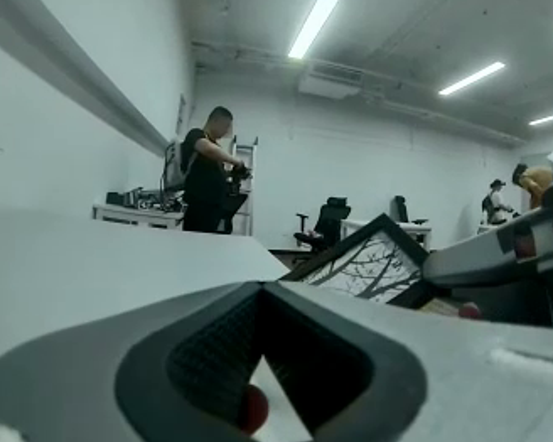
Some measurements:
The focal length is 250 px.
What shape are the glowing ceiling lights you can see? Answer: They are long, thin, straight strips.
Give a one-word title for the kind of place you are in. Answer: Workshop
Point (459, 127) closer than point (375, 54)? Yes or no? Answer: No
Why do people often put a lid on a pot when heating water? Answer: A lid keeps heat in, so the water boils sooner.
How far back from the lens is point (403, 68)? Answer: 11.9 feet
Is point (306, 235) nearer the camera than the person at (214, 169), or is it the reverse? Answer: The person at (214, 169)
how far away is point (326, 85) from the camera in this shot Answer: 11.7 feet
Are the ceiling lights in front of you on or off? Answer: The ceiling lights are on.
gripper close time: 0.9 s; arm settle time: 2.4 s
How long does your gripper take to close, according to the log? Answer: Your log gives a gripper close time of 0.9 s.
